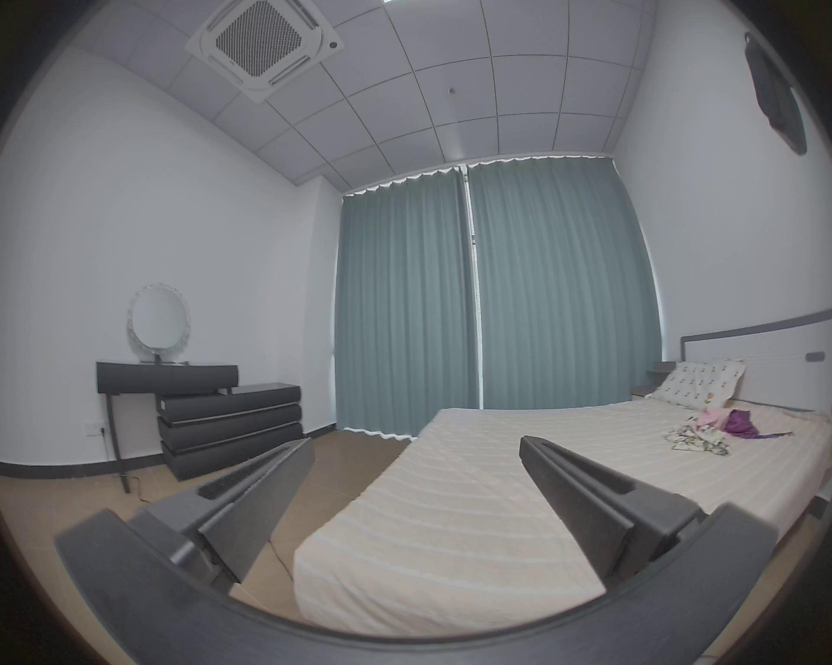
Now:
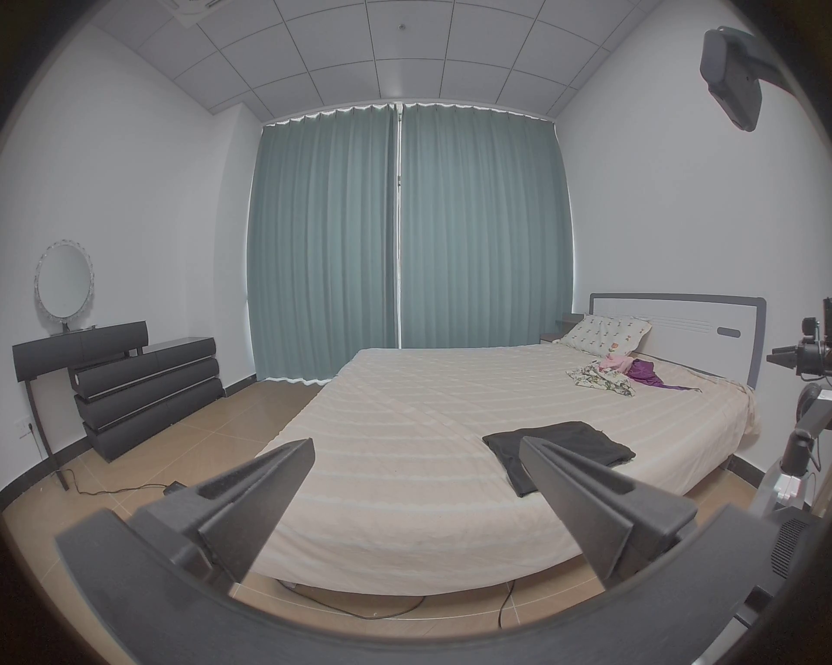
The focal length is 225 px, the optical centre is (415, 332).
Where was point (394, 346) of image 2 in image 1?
[476, 405]
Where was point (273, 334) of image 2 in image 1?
[355, 387]
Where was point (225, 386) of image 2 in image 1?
[305, 431]
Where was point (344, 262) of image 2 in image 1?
[425, 321]
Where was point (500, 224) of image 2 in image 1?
[578, 272]
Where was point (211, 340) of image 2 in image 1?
[297, 388]
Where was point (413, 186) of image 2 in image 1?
[487, 244]
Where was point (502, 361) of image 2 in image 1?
[592, 424]
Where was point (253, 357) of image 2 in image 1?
[335, 408]
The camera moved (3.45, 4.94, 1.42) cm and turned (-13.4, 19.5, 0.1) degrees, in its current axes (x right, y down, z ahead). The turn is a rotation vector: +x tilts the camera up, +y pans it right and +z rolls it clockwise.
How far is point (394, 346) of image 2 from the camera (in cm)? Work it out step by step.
In image 1: (476, 405)
Lens distortion: small
Without the rotation = (476, 405) rotated by (13.4, -19.5, -0.1) degrees = (397, 348)
Parallax in x = 397 − 394 = 3 px, too small to triangulate
Depth by eye ≈ 205.2 cm
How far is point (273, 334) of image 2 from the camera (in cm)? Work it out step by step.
In image 1: (355, 387)
Lens distortion: too large to triangulate
Depth by eye ≈ 202.1 cm
